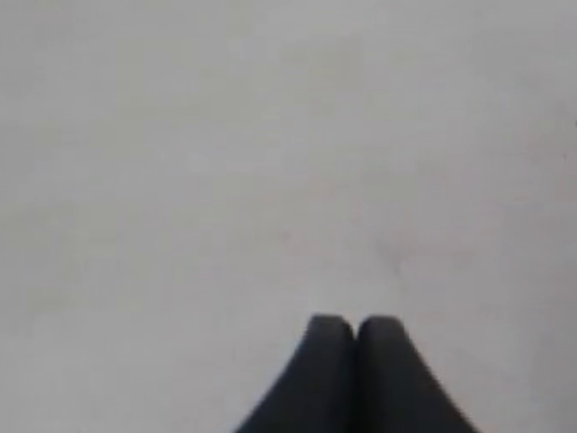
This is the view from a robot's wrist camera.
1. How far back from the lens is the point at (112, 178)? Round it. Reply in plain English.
37 cm or so.
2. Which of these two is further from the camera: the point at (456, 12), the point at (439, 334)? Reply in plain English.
The point at (456, 12).
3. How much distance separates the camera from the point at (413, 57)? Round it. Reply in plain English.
The depth is 39 cm.
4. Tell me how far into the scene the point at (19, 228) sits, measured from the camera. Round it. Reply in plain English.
Maybe 37 cm.
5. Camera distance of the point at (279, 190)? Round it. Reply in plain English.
Close to 37 cm.
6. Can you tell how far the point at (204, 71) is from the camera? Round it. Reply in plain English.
Approximately 39 cm.
